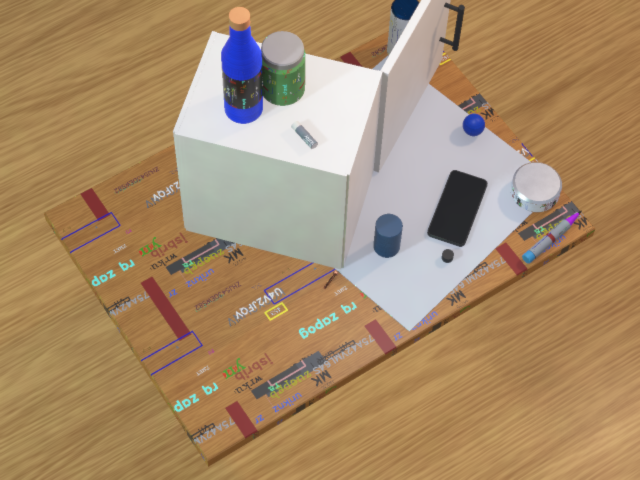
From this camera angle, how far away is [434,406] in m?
3.303

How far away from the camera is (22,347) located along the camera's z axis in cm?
335.5

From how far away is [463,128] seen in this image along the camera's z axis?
2698mm

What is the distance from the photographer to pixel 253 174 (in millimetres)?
2389

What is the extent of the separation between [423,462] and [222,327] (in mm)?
874

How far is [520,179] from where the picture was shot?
2.629m

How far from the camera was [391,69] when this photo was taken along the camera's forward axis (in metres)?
2.421

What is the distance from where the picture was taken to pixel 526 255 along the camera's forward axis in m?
2.578

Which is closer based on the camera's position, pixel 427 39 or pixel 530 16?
pixel 427 39

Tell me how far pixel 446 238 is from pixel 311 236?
0.808 feet

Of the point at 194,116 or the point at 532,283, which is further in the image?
the point at 532,283

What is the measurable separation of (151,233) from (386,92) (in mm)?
476

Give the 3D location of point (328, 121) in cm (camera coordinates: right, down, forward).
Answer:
(1.3, -18.2, 236.6)

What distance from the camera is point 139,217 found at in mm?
2622

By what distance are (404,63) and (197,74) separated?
1.122 ft

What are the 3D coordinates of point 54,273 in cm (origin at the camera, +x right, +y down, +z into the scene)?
(-59.5, 7.5, 344.6)

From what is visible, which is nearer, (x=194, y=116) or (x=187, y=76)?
(x=194, y=116)
